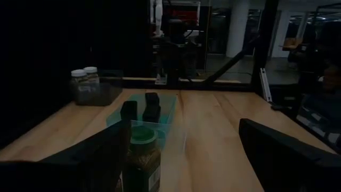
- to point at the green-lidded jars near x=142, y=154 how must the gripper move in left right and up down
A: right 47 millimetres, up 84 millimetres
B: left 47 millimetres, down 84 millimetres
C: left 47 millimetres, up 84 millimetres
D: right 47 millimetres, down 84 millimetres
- B
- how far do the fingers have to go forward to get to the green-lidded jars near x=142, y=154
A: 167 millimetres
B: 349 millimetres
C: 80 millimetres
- C
